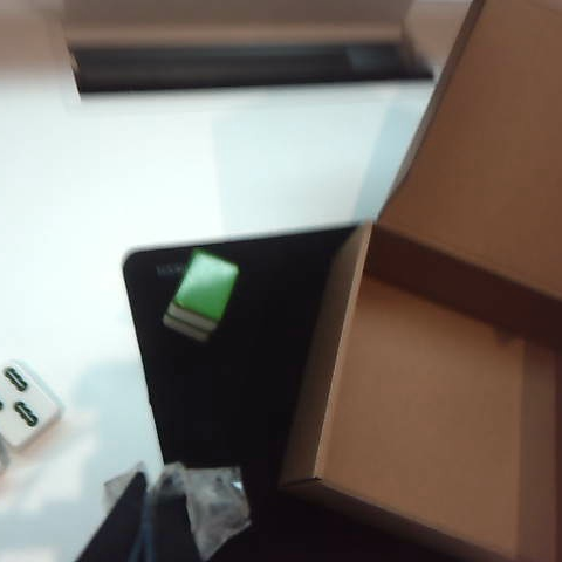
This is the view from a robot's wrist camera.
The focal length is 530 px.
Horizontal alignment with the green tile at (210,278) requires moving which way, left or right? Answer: Right.
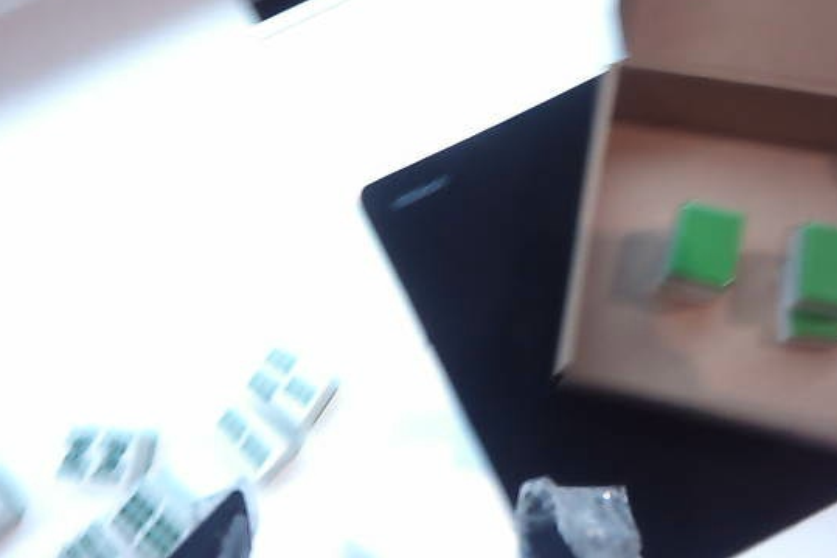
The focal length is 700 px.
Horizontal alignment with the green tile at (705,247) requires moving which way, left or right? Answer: Right.
